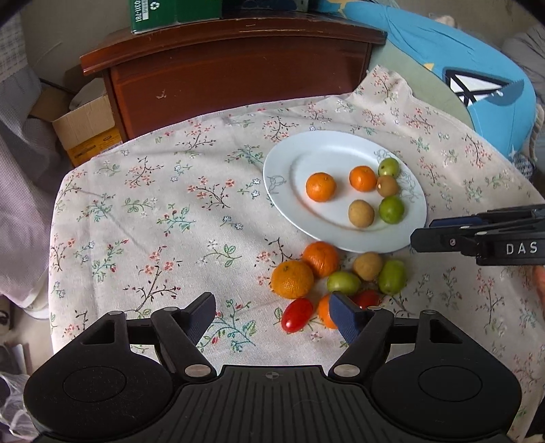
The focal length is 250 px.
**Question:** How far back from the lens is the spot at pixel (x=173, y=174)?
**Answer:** 29.2 centimetres.

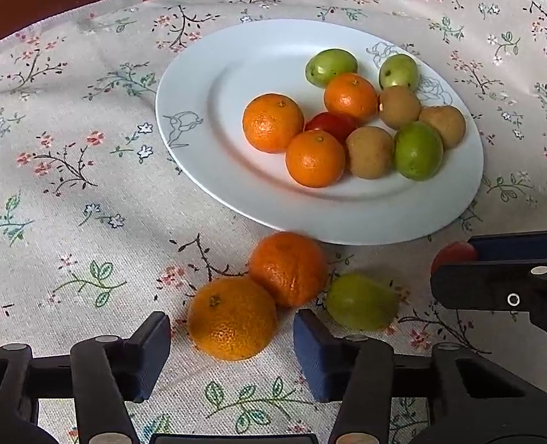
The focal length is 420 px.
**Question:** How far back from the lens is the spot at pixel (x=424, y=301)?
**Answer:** 18.9 centimetres.

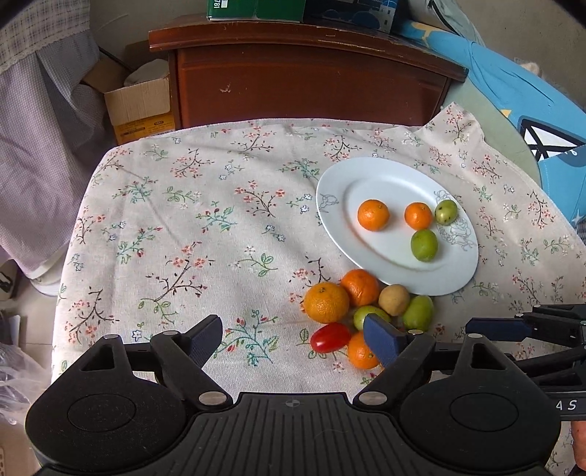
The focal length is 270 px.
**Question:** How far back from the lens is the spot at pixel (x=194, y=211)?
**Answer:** 26.6 centimetres.

